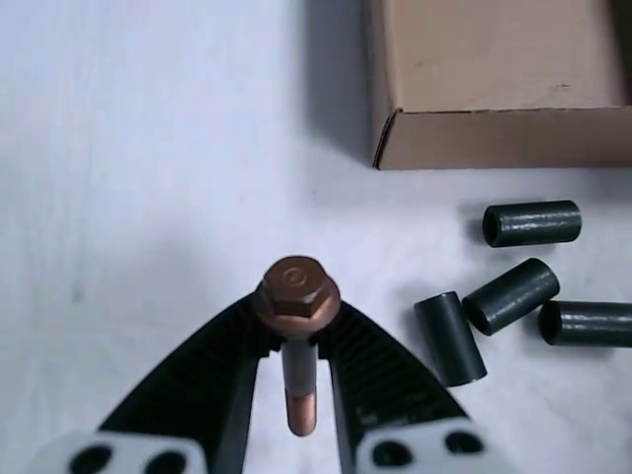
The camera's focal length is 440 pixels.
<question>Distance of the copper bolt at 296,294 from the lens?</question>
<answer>104 mm</answer>
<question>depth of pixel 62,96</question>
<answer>218 mm</answer>
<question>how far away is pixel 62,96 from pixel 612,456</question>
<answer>290 mm</answer>
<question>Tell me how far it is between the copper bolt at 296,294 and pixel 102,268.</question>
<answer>126 mm</answer>
